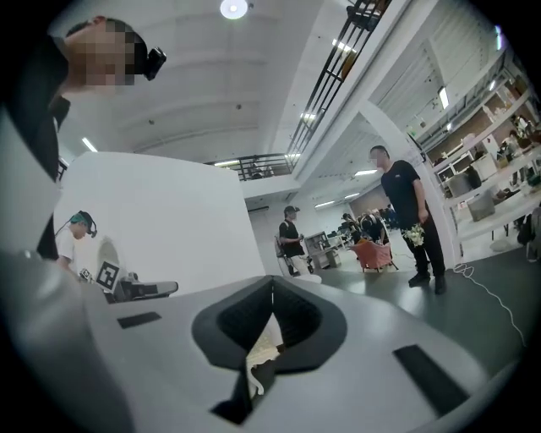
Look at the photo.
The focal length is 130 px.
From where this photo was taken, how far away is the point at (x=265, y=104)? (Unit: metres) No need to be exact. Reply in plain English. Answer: The z-distance from the camera to the point at (x=265, y=104) is 4.12 m.
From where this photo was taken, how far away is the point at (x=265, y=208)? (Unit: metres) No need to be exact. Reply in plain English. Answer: The z-distance from the camera to the point at (x=265, y=208) is 3.91 m.
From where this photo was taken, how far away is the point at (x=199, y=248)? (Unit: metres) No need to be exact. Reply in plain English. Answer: The z-distance from the camera to the point at (x=199, y=248) is 1.13 m.
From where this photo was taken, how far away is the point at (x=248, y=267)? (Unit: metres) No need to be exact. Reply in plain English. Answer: The z-distance from the camera to the point at (x=248, y=267) is 1.17 m.
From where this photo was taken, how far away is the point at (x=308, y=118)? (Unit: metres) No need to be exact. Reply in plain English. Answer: The z-distance from the camera to the point at (x=308, y=118) is 2.75 m.
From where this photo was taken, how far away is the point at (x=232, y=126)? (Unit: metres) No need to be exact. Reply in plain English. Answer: The z-distance from the camera to the point at (x=232, y=126) is 4.90 m.
